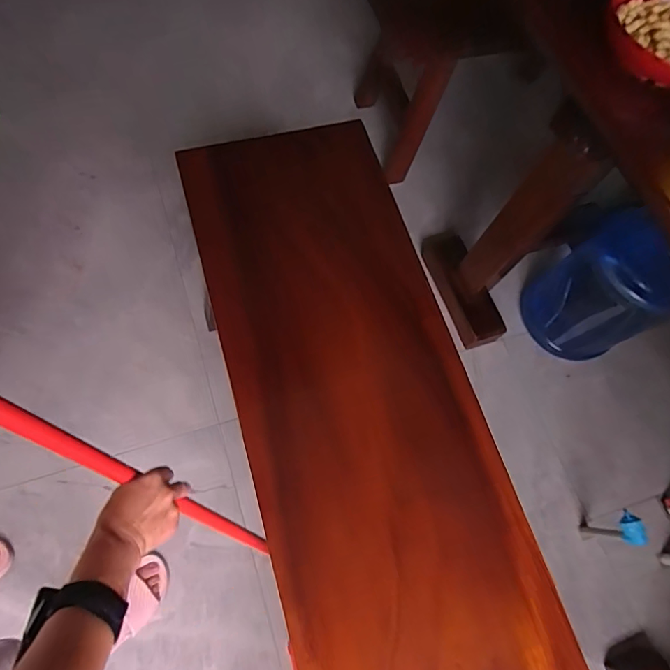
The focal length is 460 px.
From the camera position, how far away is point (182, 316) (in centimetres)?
130.7

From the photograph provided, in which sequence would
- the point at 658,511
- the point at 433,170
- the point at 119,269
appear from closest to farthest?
the point at 658,511 < the point at 119,269 < the point at 433,170

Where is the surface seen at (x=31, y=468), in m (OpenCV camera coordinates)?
(-0.740, 0.323, 1.059)

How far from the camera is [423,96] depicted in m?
1.332

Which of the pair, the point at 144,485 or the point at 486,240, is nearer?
the point at 144,485

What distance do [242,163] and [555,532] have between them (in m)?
1.113

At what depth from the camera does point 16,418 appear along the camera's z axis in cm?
38.2

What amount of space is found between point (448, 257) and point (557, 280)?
28.2cm

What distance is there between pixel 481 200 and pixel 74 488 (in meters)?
1.629

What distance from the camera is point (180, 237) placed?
1443mm

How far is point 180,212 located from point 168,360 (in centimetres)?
53.8

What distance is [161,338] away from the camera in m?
1.269

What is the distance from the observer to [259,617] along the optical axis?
967 millimetres

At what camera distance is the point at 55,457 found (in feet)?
3.488

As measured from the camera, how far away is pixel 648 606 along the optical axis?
1.107 meters

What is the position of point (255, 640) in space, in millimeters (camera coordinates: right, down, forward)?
(-171, 644, 954)

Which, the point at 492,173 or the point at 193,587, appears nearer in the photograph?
the point at 193,587

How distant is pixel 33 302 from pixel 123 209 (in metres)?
0.429

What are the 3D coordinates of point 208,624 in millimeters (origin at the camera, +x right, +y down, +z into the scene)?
(-271, 616, 953)

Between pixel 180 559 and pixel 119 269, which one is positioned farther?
pixel 119 269

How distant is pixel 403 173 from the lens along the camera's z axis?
1591 millimetres

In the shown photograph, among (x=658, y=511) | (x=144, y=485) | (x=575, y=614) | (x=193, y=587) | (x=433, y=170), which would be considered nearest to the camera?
(x=144, y=485)

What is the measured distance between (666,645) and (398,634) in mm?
871
